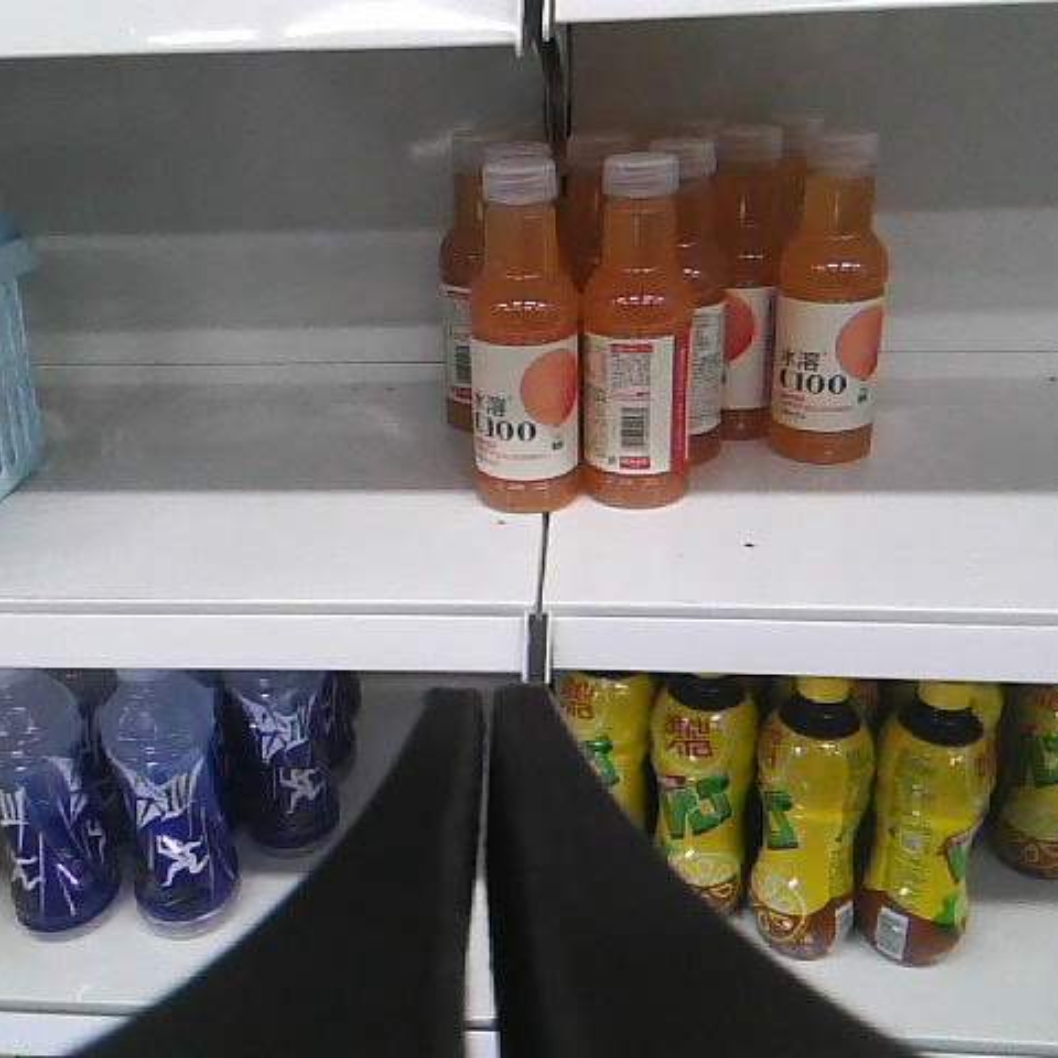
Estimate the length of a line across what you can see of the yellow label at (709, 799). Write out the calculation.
Actual size ≈ 5.4 cm
Edges: (657, 797), (743, 801)
Apparent size = √((743 − 657)² + (801 − 797)²) = 86 px
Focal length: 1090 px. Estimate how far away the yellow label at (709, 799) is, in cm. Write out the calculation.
Distance = focal length × actual size / apparent size = 1090 × 5.4 / 86 = 68.4 cm
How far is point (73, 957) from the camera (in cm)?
73.3
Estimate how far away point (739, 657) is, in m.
0.540
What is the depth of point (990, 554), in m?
0.574
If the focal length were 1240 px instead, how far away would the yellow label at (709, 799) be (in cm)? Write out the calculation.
Distance = focal length × actual size / apparent size = 1240 × 5.4 / 86 = 77.9 cm
